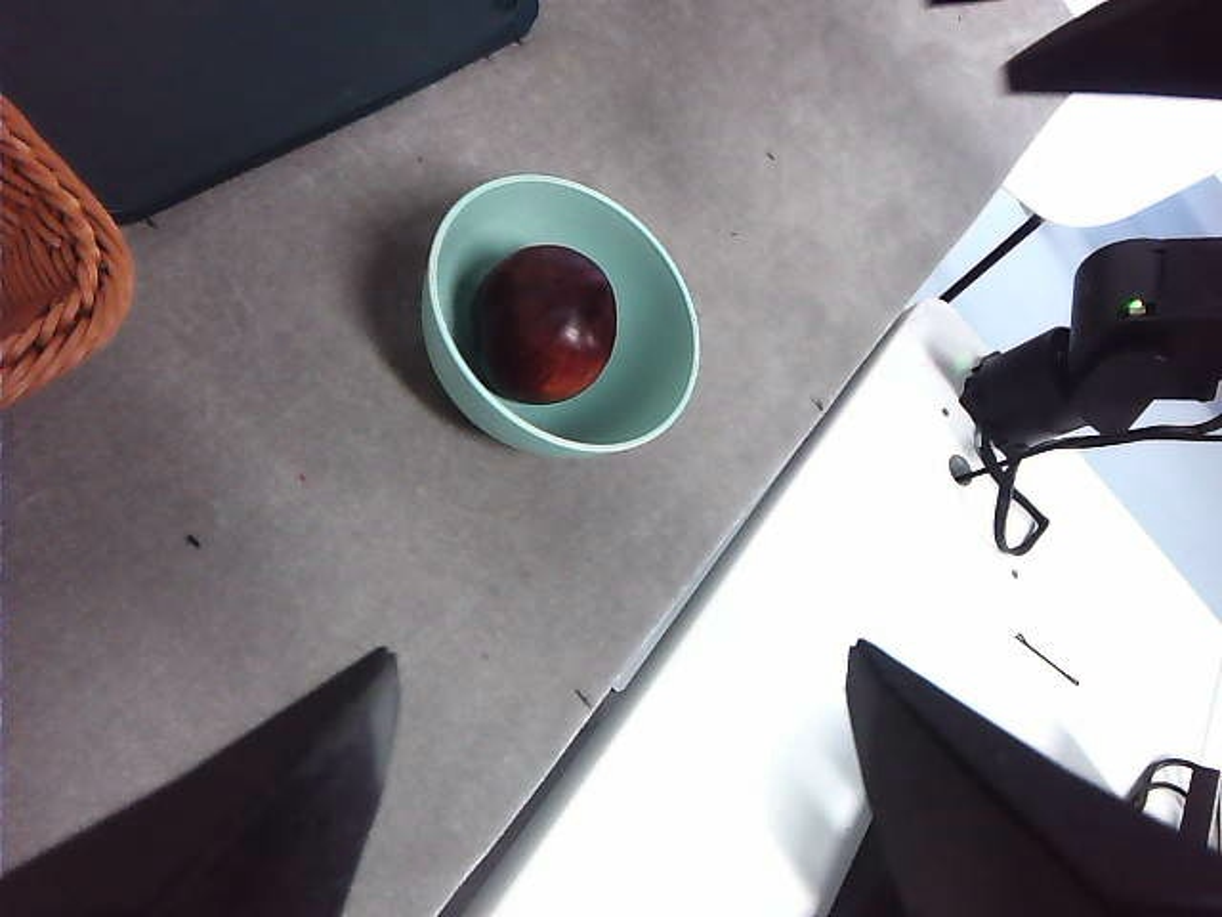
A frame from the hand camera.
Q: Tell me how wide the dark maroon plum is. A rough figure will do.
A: 57 millimeters
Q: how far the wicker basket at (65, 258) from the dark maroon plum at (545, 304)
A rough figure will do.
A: 157 millimeters
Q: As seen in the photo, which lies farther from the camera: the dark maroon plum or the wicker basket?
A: The dark maroon plum
